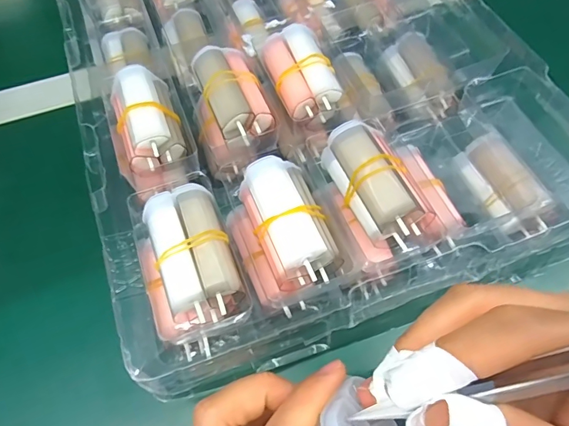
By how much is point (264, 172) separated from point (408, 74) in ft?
0.529

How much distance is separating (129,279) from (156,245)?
0.021 metres

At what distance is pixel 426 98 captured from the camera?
11.92 inches

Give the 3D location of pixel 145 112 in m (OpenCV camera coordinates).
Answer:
(-0.082, -0.059, 0.242)

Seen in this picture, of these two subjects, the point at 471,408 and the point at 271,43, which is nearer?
the point at 471,408

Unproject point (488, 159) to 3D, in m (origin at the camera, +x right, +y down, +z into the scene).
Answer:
(0.133, -0.035, 0.279)

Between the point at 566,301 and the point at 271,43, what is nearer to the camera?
the point at 566,301

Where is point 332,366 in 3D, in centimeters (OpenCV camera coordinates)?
(1.9, 6.2, 16.9)

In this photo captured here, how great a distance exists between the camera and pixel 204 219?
8.22 inches

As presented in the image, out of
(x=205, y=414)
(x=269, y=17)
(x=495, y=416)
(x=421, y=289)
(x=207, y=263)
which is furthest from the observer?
(x=269, y=17)

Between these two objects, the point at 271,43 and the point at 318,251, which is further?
the point at 271,43

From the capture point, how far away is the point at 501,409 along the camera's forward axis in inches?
5.21

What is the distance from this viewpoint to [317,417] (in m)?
0.155

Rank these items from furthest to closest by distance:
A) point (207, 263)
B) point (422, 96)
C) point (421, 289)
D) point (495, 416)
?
point (422, 96)
point (421, 289)
point (207, 263)
point (495, 416)

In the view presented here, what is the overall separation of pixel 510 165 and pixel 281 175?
15.5 cm

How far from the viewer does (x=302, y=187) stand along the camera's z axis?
9.08 inches

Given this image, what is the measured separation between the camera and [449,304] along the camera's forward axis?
0.153 metres

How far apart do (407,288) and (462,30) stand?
0.204 metres

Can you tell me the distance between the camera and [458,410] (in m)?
0.129

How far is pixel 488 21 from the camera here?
0.294 metres

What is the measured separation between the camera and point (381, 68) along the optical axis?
12.71 inches

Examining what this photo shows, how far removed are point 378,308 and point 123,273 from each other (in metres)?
0.136

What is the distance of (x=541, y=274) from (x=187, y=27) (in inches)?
12.24
